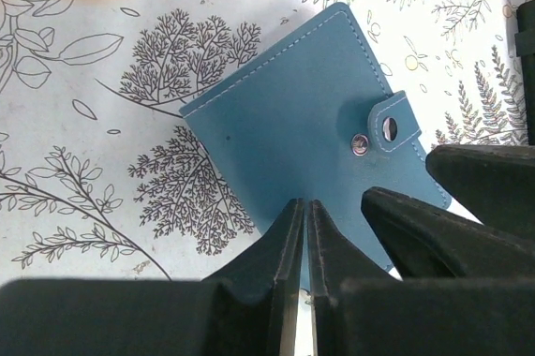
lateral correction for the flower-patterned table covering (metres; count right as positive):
-0.072
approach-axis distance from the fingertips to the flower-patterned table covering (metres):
0.036
